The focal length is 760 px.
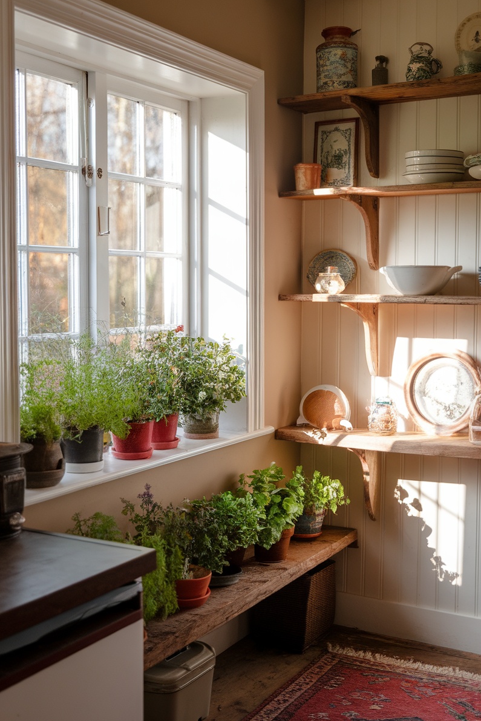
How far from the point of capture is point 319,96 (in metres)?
3.12

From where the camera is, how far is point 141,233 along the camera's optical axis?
9.52ft

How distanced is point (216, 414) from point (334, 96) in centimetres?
138

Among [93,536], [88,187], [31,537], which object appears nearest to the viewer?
[31,537]

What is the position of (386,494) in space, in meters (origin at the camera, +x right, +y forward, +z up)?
(0.64, 3.34, -0.59)

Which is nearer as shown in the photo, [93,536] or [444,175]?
[93,536]

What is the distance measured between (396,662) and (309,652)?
356 millimetres

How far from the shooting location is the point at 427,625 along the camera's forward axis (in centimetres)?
326

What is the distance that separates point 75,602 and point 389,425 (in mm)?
1961

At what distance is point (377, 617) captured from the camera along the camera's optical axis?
337 cm

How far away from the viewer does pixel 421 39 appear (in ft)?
10.3

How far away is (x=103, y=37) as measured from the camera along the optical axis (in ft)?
7.53

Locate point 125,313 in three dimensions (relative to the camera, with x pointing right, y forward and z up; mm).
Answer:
(-424, 2815, 175)

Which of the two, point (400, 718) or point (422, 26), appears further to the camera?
point (422, 26)

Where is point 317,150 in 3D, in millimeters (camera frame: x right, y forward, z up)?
(339, 3367, 926)

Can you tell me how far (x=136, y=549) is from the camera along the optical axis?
167 cm

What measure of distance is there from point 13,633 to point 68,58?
187 cm

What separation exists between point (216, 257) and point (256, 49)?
84cm

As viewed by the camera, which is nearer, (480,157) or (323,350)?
(480,157)

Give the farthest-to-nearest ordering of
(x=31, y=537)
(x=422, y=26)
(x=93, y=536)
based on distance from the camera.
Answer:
(x=422, y=26) → (x=93, y=536) → (x=31, y=537)

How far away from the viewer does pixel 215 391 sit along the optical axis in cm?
288

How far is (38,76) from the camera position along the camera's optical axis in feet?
7.99

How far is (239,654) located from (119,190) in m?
1.91
